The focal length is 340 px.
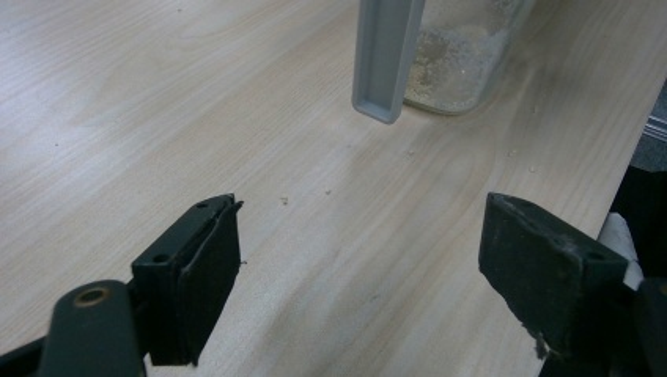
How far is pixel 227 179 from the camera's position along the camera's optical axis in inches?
6.44

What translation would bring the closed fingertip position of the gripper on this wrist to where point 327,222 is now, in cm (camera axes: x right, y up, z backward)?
(-1.2, -0.7, -3.7)

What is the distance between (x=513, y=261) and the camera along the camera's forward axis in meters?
0.082

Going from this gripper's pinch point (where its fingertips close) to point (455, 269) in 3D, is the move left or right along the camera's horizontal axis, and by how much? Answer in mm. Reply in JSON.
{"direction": "right", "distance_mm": 40}

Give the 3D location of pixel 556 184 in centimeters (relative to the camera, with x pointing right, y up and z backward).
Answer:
(10.4, 0.2, -15.9)

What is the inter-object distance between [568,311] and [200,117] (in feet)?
0.593

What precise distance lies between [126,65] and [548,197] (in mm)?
249

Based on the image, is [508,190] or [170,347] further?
[508,190]

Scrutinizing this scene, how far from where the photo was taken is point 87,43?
22.7 centimetres

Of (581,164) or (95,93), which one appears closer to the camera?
(581,164)

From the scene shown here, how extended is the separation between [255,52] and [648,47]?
248mm

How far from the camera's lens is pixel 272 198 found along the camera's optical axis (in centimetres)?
15.7

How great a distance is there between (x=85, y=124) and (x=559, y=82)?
268mm

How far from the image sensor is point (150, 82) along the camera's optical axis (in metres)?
0.203

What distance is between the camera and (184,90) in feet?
0.651

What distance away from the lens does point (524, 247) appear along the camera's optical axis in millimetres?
78

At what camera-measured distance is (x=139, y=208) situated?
0.155 meters

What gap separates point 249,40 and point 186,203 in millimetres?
126

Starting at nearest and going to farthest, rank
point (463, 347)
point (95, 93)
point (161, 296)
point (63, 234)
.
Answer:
point (161, 296)
point (463, 347)
point (63, 234)
point (95, 93)

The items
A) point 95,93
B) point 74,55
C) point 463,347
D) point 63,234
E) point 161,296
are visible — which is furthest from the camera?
point 74,55

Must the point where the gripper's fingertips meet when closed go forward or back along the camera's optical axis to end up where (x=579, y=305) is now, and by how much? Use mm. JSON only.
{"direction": "back", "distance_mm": 49}

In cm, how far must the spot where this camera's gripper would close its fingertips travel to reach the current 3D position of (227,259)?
4.7

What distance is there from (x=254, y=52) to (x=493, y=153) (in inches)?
6.11

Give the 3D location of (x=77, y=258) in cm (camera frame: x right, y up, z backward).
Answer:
(-10.8, -2.9, -14.3)

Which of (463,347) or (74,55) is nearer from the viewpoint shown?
(463,347)

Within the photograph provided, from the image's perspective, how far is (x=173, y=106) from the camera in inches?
7.54

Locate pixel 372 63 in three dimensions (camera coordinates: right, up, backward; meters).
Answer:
(0.015, 0.050, -0.135)
